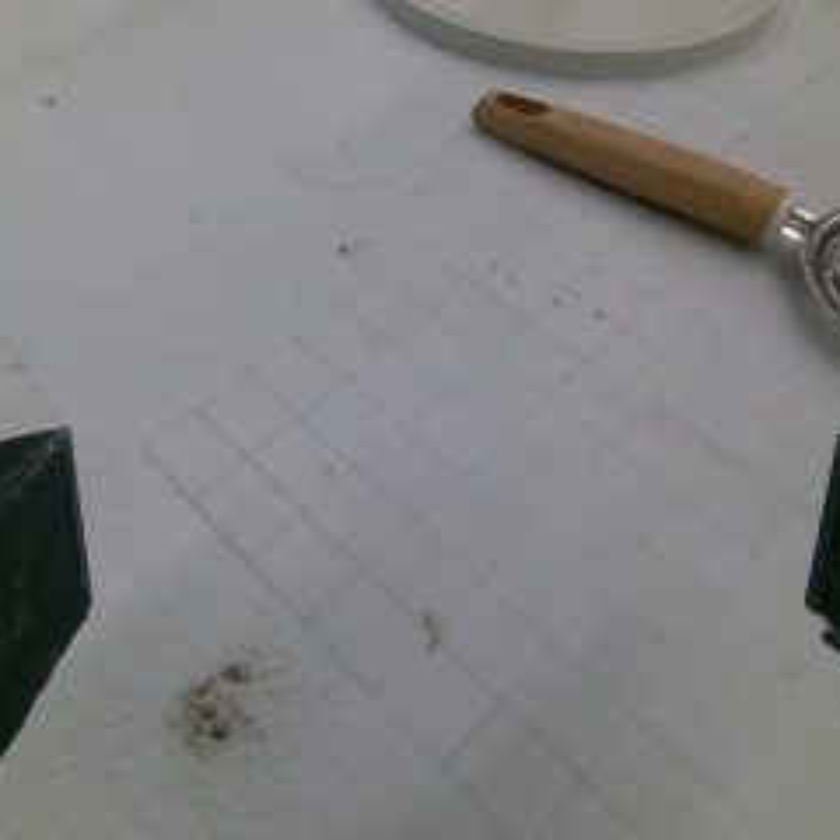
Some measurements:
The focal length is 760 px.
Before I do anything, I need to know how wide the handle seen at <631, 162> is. 2.0 cm
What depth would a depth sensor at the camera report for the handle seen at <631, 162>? 27.0 cm
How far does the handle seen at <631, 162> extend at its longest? 11.4 cm
